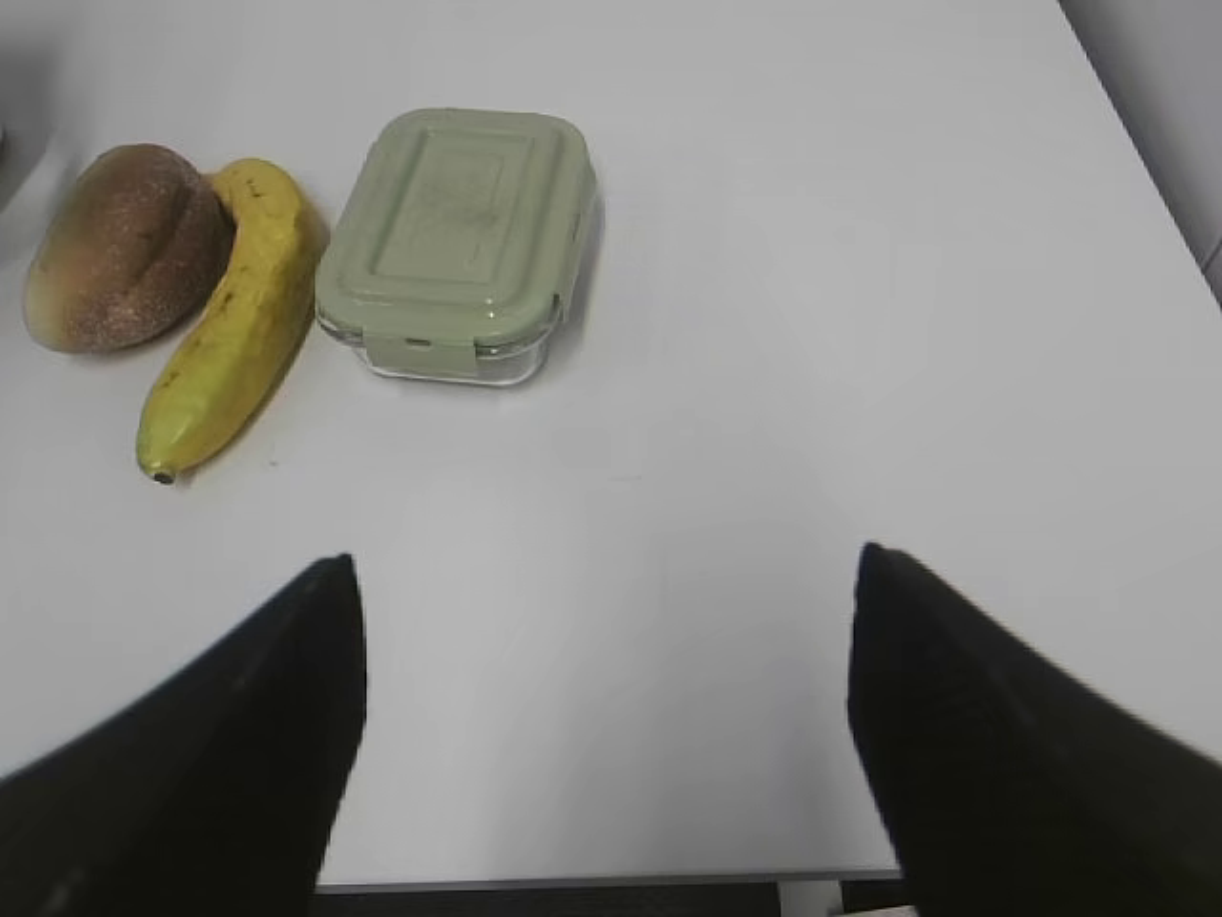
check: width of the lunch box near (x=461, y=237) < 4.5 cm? no
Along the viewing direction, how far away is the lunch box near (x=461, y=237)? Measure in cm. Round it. 40
